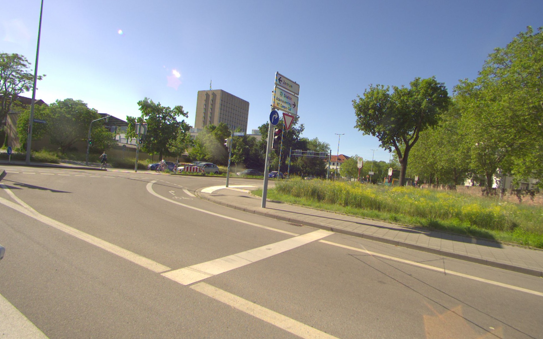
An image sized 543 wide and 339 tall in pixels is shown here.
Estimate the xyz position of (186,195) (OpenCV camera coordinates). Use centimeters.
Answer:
(-408, 122, 1369)

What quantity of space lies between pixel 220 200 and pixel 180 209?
302cm

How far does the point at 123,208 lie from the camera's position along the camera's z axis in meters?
8.45

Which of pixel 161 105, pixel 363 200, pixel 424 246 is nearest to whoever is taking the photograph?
pixel 424 246

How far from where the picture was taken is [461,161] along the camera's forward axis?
37.5 m

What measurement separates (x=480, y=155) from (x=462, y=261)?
4057 centimetres

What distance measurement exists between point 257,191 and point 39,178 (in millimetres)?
10445

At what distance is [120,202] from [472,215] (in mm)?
12844

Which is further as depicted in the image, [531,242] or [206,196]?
[206,196]

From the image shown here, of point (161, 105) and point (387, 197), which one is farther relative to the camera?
point (161, 105)

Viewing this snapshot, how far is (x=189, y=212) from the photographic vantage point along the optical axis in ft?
30.7

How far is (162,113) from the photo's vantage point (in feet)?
180

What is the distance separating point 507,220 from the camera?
10.6m

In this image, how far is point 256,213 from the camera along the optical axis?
10.6 meters

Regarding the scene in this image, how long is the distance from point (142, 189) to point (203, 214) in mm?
6129

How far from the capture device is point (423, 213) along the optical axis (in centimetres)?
1185

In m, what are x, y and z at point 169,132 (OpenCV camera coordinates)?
(-17.75, -6.19, 49.94)

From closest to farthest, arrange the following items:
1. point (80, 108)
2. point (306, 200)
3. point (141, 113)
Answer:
point (306, 200), point (80, 108), point (141, 113)

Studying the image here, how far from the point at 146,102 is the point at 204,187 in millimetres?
39261

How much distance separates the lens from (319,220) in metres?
10.0

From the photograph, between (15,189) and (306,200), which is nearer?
(15,189)

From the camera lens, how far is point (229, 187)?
18272 millimetres

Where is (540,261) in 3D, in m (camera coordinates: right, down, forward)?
(6.92, 2.29, 7.25)
